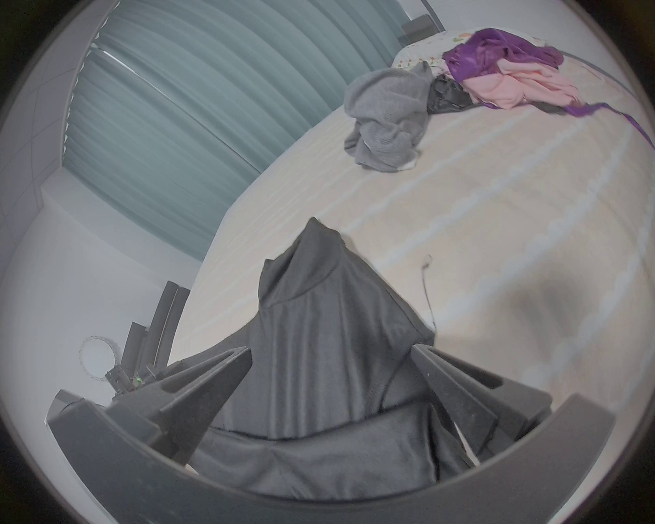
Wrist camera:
- If you stretched a string from the spot at (290, 145) straight to the spot at (249, 115), how long would it be? Reply in plain English.
- The estimated distance from the spot at (249, 115) to the spot at (290, 145) is 39.9 cm.
- If I'm looking through this camera, how far away is the spot at (171, 328)? Reply in plain English.
- The spot at (171, 328) lies at roughly 154.1 cm from the camera.
- Estimate the camera's range to the spot at (331, 244). Reply in plain English.
- Relative to the camera, the spot at (331, 244) sits at a depth of 21.6 cm.
- How far off is the spot at (290, 145) from whoever took this picture? Reply in plain English.
- The spot at (290, 145) is at a depth of 123.2 cm.
- What distance separates the spot at (279, 140) from the camera? Reply in plain English.
- Looking through the camera, the spot at (279, 140) is about 118.8 cm away.
- What is the distance between the camera and the spot at (427, 169)? Reply in plain English.
- The z-distance from the camera to the spot at (427, 169) is 19.9 cm.
- The spot at (249, 115) or the spot at (362, 384), farther from camera? Reply in plain English.
- Seen from the camera, of the spot at (249, 115) and the spot at (362, 384) the further one is the spot at (249, 115).
